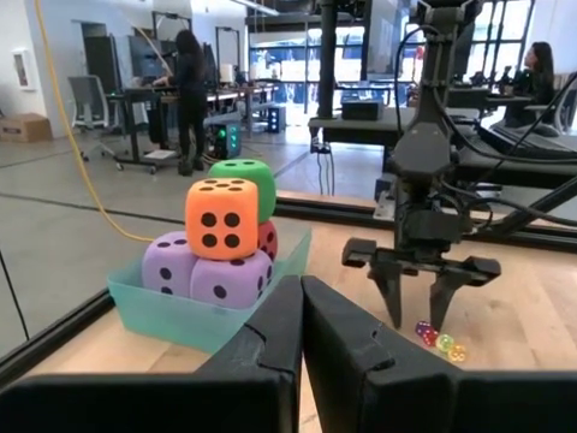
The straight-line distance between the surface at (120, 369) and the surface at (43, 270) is 2.238 m.
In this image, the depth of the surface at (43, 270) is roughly 2.218 m.
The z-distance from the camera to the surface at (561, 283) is 0.590 m.
